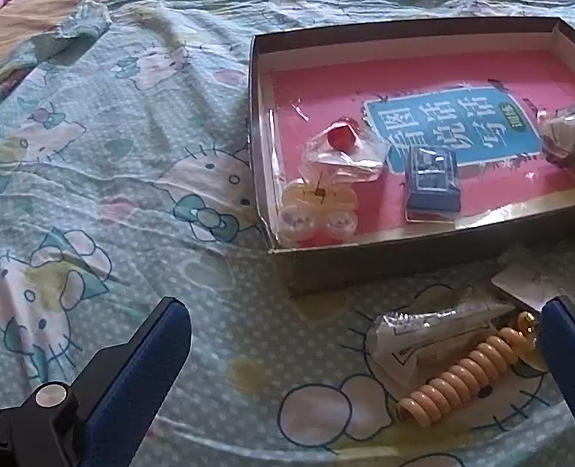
Operator: Which of the spot at pixel [573, 140] or the spot at pixel [539, 20] is the shorter distance from the camera?
(a) the spot at pixel [539, 20]
(b) the spot at pixel [573, 140]
Robot: b
Operator: Depth estimate for the spot at pixel [164, 458], please.
(a) 1.8 cm
(b) 4.0 cm
(c) 8.6 cm
(d) 18.8 cm
Robot: d
Operator: Quick one: depth of the spot at pixel [462, 60]?
(a) 20.1 cm
(b) 6.3 cm
(c) 36.1 cm
(d) 11.2 cm
Robot: c
Operator: What's the camera depth reading for the spot at pixel [206, 94]?
(a) 24.5 cm
(b) 35.0 cm
Robot: b
